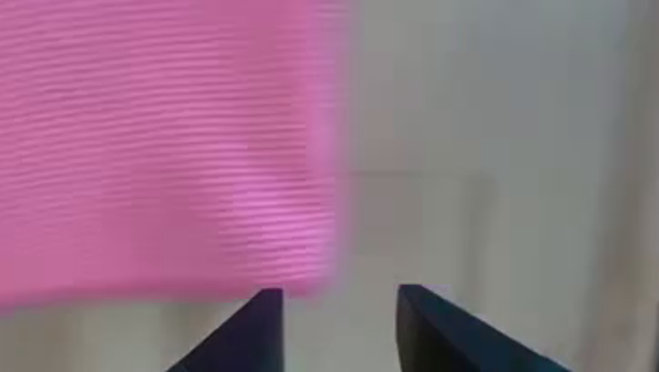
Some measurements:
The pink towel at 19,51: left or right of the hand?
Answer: With respect to the fingers, the pink towel at 19,51 is located on the left.
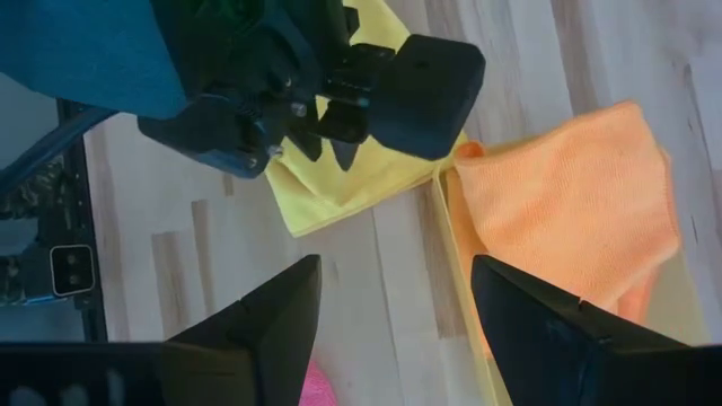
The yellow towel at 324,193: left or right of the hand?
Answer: With respect to the fingers, the yellow towel at 324,193 is located on the left.
